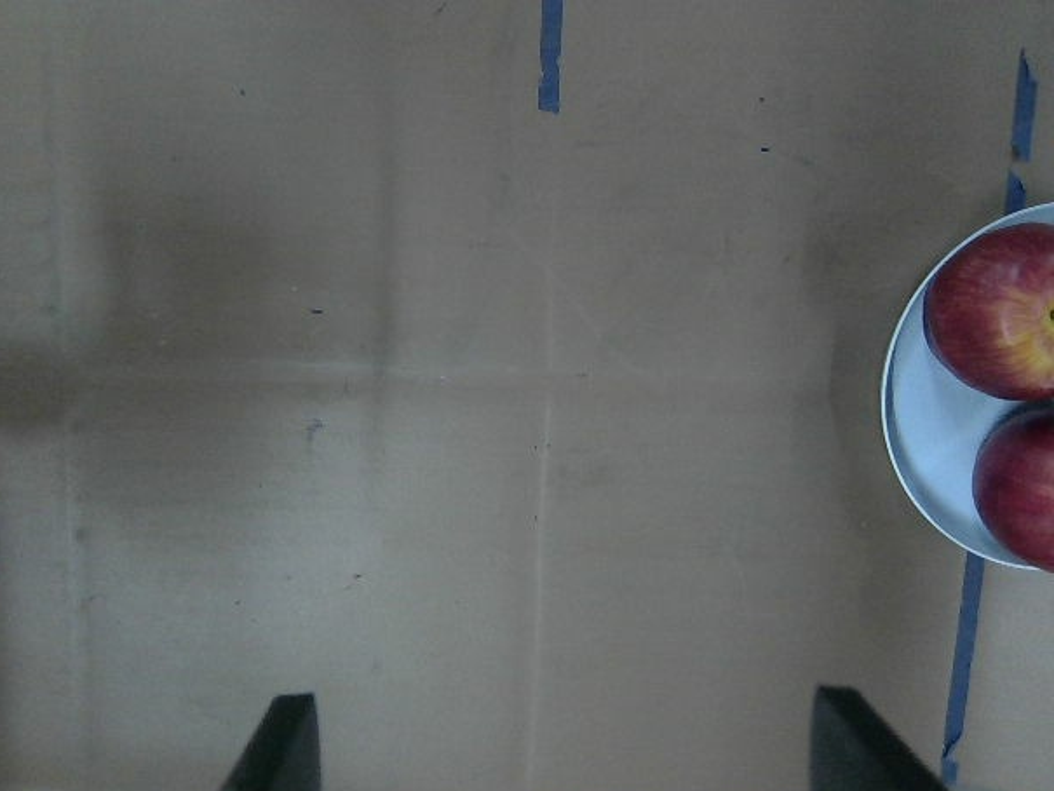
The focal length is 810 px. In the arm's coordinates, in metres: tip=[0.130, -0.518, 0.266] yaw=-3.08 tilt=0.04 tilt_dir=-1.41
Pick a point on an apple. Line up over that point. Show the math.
Apple: at (990, 297)
Where the gripper would land: (529, 495)
Gap right in the picture ~ 0.199 m
Gap up in the picture ~ 0.093 m
Picture right, in the arm's axes = (cos(yaw), sin(yaw)) = (cos(-3.08), sin(-3.08)) = (-0.998, -0.062)
Picture up, in the arm's axes = (-sin(yaw), cos(yaw)) = (0.062, -0.998)
Move = gap right * picture right + gap up * picture up = 0.199 * (-0.998, -0.062) + 0.093 * (0.062, -0.998) = (-0.193, -0.105) m
Goal = tip + move = (0.130, -0.518) + (-0.193, -0.105) = (-0.063, -0.623) m
Length of the move = sqrt((-0.193)**2 + (-0.105)**2) = 0.220 m
Lined up already (within 0.02 m)? 0.220 >= 0.02, so no
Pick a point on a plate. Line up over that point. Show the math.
Plate: at (939, 419)
Where the gripper would land: (529, 495)
Gap right in the picture ~ 0.211 m
Gap up in the picture ~ 0.036 m
Picture right, in the arm's axes = (cos(yaw), sin(yaw)) = (cos(-3.08), sin(-3.08)) = (-0.998, -0.062)
Picture up, in the arm's axes = (-sin(yaw), cos(yaw)) = (0.062, -0.998)
Move = gap right * picture right + gap up * picture up = 0.211 * (-0.998, -0.062) + 0.036 * (0.062, -0.998) = (-0.208, -0.049) m
Goal = tip + move = (0.130, -0.518) + (-0.208, -0.049) = (-0.078, -0.567) m
Length of the move = sqrt((-0.208)**2 + (-0.049)**2) = 0.214 m
Lined up already (within 0.02 m)? 0.214 >= 0.02, so no
